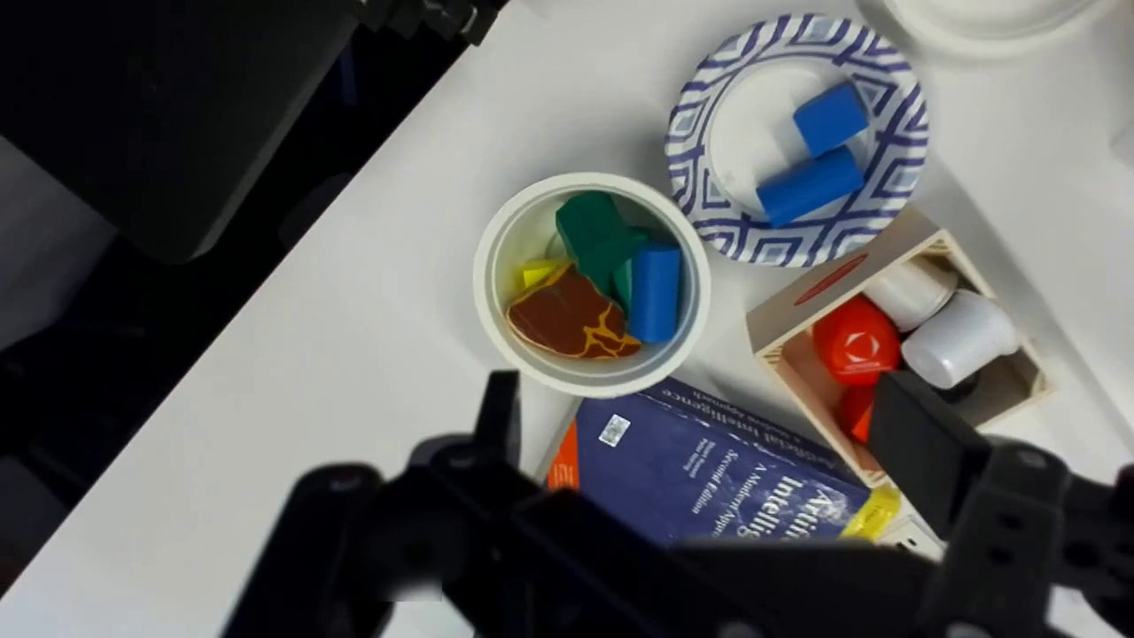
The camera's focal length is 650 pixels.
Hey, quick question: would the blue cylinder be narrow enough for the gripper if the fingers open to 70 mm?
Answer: Yes
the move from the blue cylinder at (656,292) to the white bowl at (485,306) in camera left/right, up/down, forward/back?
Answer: Left 116 mm, down 9 mm, forward 6 mm
